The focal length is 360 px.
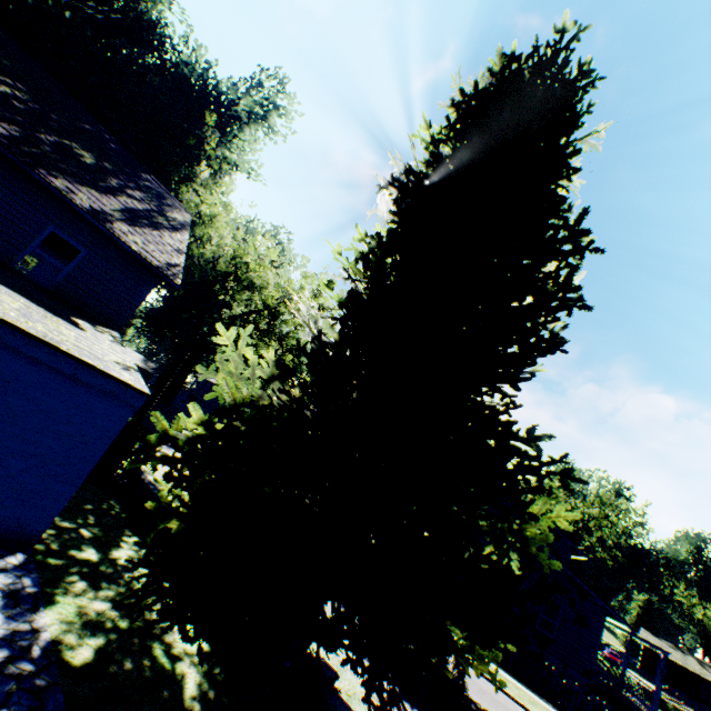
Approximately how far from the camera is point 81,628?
561 centimetres

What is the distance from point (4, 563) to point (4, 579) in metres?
0.47

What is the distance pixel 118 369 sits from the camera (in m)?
7.98

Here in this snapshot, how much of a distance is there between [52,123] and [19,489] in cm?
1182

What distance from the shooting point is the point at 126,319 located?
11859 mm

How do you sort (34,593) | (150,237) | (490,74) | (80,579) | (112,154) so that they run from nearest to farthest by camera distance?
1. (34,593)
2. (80,579)
3. (490,74)
4. (150,237)
5. (112,154)

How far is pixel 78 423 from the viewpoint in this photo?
283 inches

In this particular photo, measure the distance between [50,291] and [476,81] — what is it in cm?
1248

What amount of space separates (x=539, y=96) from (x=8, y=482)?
1211 centimetres

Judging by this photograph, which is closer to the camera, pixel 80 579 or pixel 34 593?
pixel 34 593

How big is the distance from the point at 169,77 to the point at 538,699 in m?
43.0

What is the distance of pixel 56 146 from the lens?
1108 centimetres

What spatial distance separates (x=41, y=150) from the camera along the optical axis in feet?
33.9

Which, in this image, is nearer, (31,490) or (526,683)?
(31,490)

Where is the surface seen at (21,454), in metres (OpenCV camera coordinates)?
(-6.24, 1.86, 6.64)

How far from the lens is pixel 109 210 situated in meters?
11.6

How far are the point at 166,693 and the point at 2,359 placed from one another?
240 inches

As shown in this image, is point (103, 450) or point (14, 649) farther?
point (103, 450)

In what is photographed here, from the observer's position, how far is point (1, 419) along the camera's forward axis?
20.9 feet

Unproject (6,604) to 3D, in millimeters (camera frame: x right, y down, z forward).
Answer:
(-5179, 3697, 5270)

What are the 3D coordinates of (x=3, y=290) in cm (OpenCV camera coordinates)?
(-740, -137, 748)

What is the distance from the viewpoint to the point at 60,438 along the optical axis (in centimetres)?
702

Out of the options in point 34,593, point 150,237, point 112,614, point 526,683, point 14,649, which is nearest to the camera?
point 14,649
